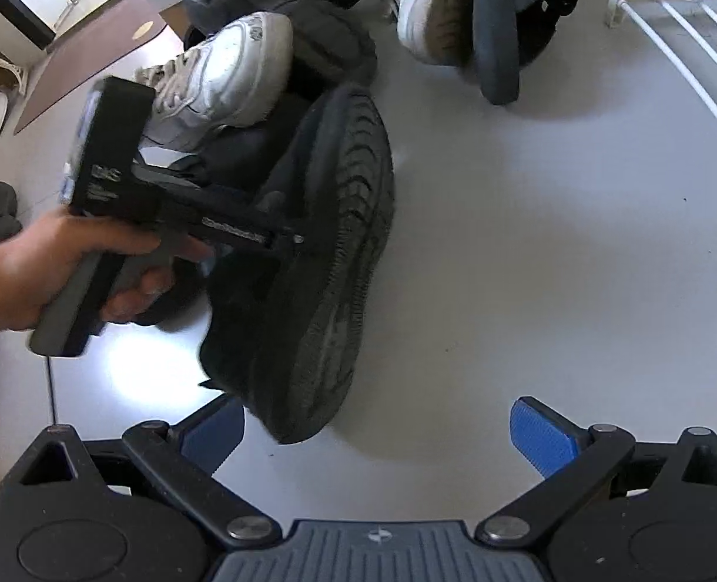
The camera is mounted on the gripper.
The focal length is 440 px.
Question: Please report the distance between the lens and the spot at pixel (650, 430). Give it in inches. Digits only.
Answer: 10.2

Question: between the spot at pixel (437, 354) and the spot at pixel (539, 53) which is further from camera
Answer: spot at pixel (539, 53)

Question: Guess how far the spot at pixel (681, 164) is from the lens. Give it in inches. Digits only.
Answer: 12.2

